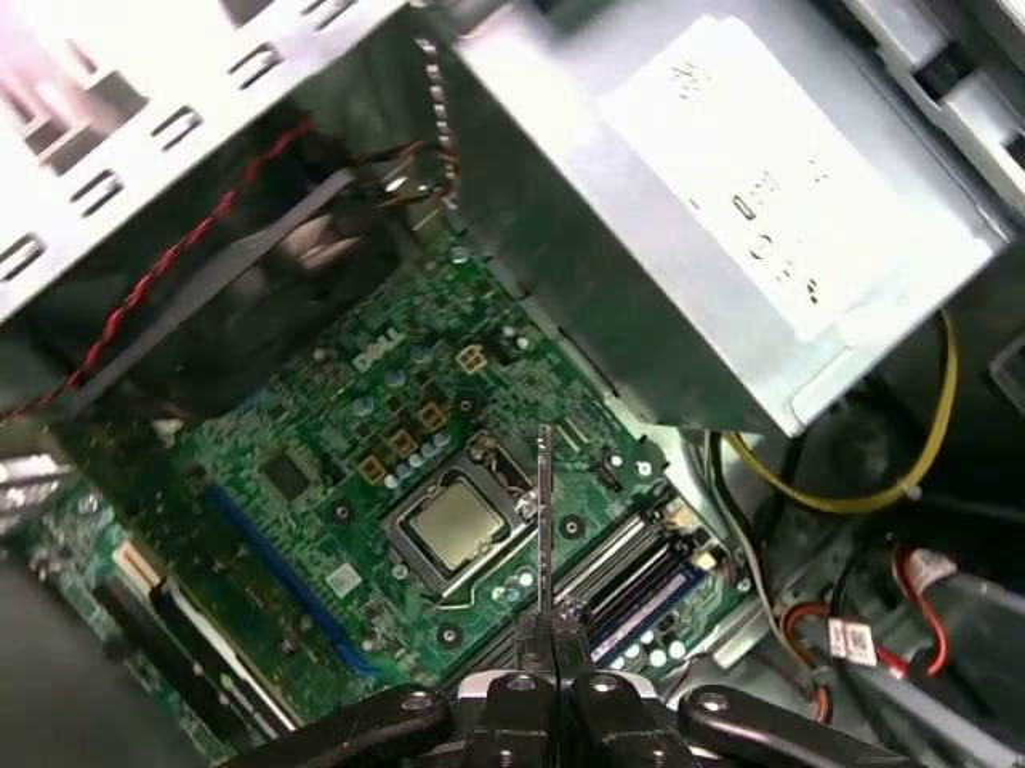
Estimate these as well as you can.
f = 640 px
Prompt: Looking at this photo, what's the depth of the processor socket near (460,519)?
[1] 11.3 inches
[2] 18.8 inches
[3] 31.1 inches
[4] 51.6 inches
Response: [1]

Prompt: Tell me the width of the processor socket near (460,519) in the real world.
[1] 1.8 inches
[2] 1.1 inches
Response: [1]

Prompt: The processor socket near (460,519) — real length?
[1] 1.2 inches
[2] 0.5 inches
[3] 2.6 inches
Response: [3]

